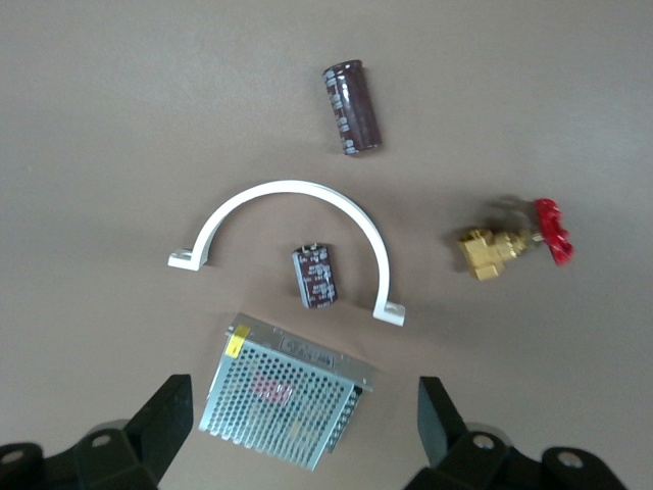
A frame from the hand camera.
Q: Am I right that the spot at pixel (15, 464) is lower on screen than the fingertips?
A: Yes.
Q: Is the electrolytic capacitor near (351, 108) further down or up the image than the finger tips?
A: Up.
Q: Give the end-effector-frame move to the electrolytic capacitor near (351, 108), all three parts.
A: Right: 26 millimeters / up: 151 millimeters / forward: 130 millimeters.
